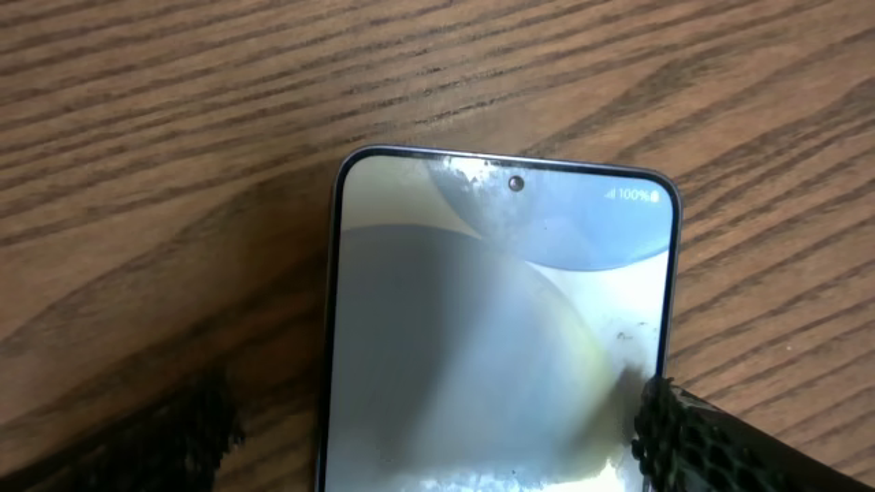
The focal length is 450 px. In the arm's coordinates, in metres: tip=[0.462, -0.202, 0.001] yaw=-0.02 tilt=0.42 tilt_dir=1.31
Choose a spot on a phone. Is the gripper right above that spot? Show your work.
Phone: pixel (502, 274)
Going straight down, the gripper lands at: (434, 404)
Error right in the picture ≈ 0.013 m
Error up in the picture ≈ 0.028 m
Picture right, in the arm's axes = (cos(yaw), sin(yaw)) = (cos(-0.02), sin(-0.02)) = (1.000, -0.020)
Picture up, in the arm's axes = (-sin(yaw), cos(yaw)) = (0.020, 1.000)
Move = error right · picture right + error up · picture up = 0.013 · (1.000, -0.020) + 0.028 · (0.020, 1.000) = (0.014, 0.028) m
New position = tip + move = (0.462, -0.202) + (0.014, 0.028) = (0.476, -0.174) m
Distance to move = √(0.014² + 0.028²) = 0.031 m
Lined up (within 0.02 m)? 0.031 ≥ 0.02, so no
